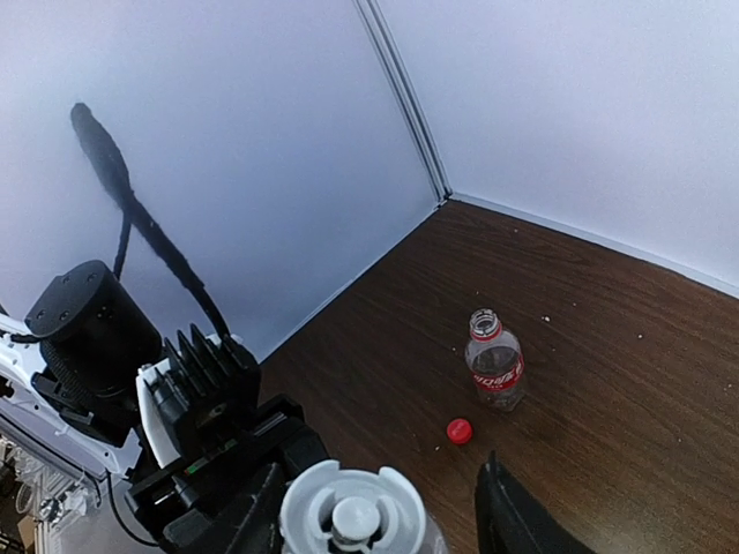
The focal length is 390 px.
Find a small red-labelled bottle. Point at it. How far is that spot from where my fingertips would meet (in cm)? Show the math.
Where the fingertips would meet: at (381, 484), depth ≈ 9.2 cm
Small red-labelled bottle: at (497, 364), depth ≈ 38.6 cm
Ahead = object depth - fingertip depth = 38.6 - 9.2 = 29.4 cm
Right of the fingertips ≈ 12.5 cm
Down from the fingertips ≈ 3.8 cm
Total distance = √(ahead² + right² + down²) = √(29.4² + 12.5² + 3.8²) = 32.2 cm
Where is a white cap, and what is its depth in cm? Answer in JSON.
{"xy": [356, 509], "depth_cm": 10.5}
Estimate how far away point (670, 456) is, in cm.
31.3
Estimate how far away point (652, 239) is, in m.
0.501
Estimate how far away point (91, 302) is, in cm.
15.3
